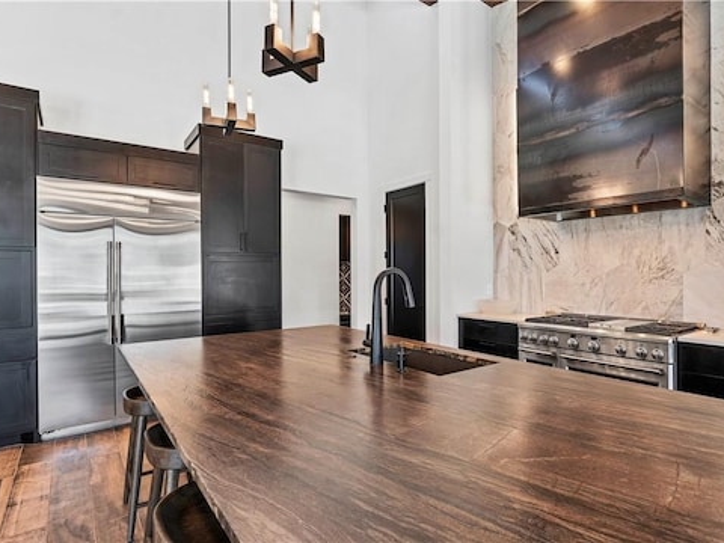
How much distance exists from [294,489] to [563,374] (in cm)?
118

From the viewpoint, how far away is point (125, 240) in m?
3.74

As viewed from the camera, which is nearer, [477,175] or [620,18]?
[620,18]

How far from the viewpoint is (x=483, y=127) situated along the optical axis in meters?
4.48

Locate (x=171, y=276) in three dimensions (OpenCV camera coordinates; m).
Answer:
(-1.55, 0.04, 3.94)

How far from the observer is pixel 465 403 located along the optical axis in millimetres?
1304

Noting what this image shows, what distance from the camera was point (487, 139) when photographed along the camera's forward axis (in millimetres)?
4516

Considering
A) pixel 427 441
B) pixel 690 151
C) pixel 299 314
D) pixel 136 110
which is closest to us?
pixel 427 441

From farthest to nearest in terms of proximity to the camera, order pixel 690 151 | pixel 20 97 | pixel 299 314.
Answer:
pixel 299 314 > pixel 20 97 > pixel 690 151

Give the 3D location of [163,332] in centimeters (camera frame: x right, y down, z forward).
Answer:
(-159, 49, 390)

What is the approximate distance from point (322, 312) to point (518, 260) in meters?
2.50

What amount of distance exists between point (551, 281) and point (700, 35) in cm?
206

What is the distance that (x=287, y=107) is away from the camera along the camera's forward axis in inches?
207

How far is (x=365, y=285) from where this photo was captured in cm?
578

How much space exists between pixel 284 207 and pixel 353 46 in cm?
221

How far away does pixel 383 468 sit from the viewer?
891 millimetres

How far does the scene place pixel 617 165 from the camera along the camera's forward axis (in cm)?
313

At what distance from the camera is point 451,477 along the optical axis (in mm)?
841

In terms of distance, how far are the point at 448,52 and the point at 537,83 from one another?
3.30ft

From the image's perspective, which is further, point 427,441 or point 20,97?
point 20,97

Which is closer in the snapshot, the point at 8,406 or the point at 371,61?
the point at 8,406

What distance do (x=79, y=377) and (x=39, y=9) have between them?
2978 millimetres

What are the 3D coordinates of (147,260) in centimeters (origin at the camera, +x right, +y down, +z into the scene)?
(-169, -9, 383)
